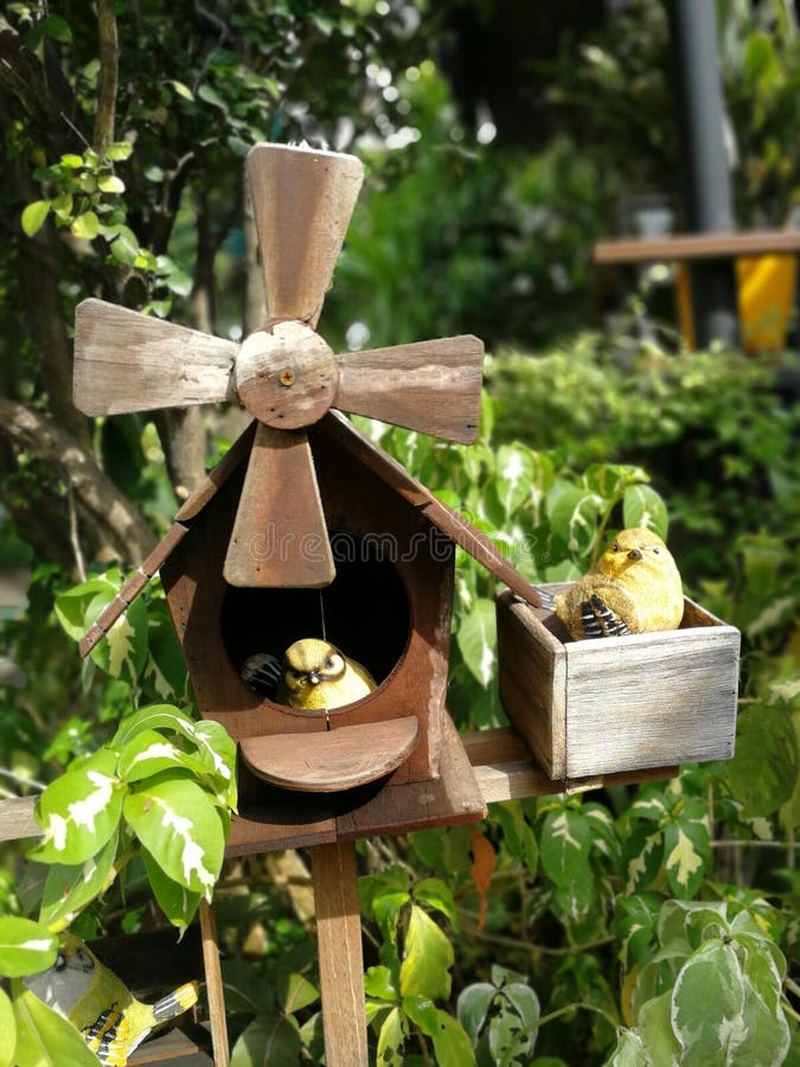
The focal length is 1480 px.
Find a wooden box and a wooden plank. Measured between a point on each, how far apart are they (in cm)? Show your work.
Wooden box: pixel (619, 690), depth ≈ 89.4 cm
Wooden plank: pixel (432, 506), depth ≈ 85.5 cm
Offset in the image plane ≈ 15.9 cm
Depth offset = 89.4 − 85.5 = 3.9 cm
Straight-line distance = √(offset in the image plane² + depth offset²) = √(15.9² + 3.9²) = 16.4 cm
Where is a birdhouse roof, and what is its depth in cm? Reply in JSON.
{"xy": [368, 460], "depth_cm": 86.8}
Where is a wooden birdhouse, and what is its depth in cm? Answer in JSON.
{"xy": [307, 529], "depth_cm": 84.6}
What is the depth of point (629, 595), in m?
0.912
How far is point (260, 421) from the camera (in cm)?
83.9
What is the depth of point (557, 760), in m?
0.900
